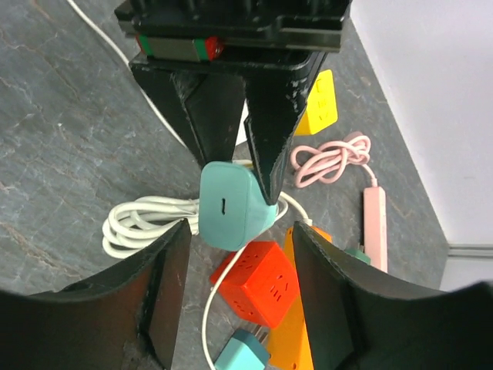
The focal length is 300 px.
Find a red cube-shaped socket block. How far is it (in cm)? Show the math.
Position in the image: (258, 284)
Edge pixels: (235, 263), (292, 304)
Apparent size = sqrt((292 - 235)**2 + (304 - 263)**2) = 70 px
Actual size ~ 7.0 cm
Distance from the camera = focal length * actual size / apparent size = 300 * 7.0 / 70 = 30.0 cm
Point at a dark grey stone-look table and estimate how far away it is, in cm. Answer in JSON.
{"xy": [62, 154], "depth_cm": 24.2}
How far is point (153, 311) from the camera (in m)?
0.09
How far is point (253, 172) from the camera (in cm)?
14.7
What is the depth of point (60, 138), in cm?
24.3
